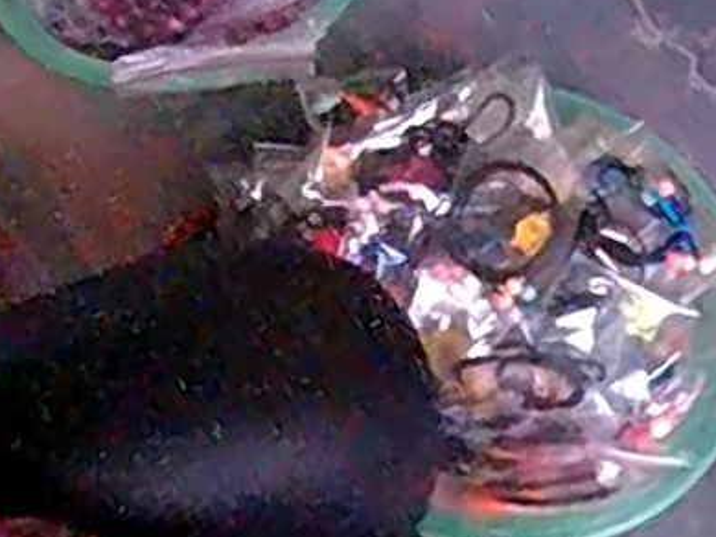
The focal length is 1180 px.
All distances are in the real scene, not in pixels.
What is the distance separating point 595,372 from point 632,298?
40 millimetres

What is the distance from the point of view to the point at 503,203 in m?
0.554

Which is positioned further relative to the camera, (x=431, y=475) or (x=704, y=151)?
(x=704, y=151)

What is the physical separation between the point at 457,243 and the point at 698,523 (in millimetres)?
196

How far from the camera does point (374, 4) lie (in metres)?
0.737

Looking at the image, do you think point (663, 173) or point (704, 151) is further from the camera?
point (704, 151)

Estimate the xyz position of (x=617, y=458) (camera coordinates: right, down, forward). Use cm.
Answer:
(11.1, 8.0, 52.7)

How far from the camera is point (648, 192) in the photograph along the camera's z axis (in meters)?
0.569

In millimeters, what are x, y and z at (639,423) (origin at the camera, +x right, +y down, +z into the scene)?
(125, 68, 546)

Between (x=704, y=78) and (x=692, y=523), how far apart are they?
269 mm

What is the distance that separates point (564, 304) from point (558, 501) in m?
0.085

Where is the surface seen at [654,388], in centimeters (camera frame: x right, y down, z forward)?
(13.2, 5.2, 54.8)

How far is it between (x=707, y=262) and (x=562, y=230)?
72 millimetres

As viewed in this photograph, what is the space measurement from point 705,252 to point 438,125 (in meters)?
0.138

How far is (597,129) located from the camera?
594mm

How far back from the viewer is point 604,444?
0.530 metres

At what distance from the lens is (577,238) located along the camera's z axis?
1.802ft

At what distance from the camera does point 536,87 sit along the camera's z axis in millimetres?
594

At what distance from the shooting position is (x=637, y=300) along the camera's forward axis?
1.805 feet

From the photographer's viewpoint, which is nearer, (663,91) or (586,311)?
(586,311)

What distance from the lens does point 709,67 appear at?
72.7 cm
